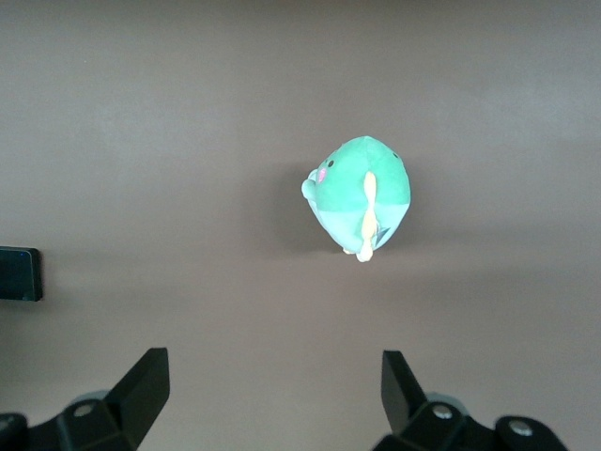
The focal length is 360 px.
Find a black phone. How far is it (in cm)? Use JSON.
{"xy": [20, 262], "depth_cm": 55.7}
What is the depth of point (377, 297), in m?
0.568
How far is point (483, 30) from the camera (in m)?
0.499
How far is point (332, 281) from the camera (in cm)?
56.5
